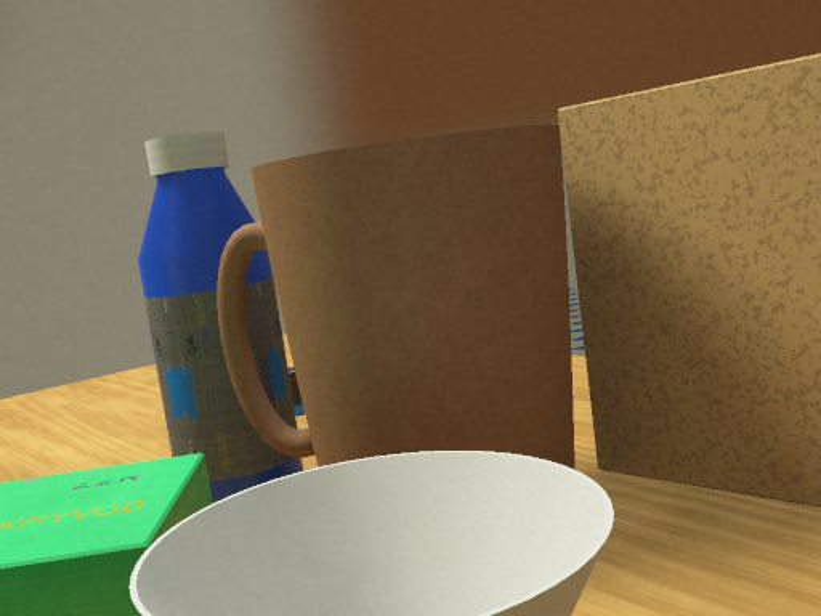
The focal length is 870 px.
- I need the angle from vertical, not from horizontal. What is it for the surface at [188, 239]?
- Roughly 23°
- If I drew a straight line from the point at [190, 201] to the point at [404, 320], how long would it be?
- Roughly 12 centimetres
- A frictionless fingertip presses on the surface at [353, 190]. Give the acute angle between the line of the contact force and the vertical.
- Roughly 88°
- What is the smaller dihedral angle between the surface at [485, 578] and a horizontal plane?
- Roughly 61°
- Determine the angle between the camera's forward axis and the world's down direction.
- Roughly 83°
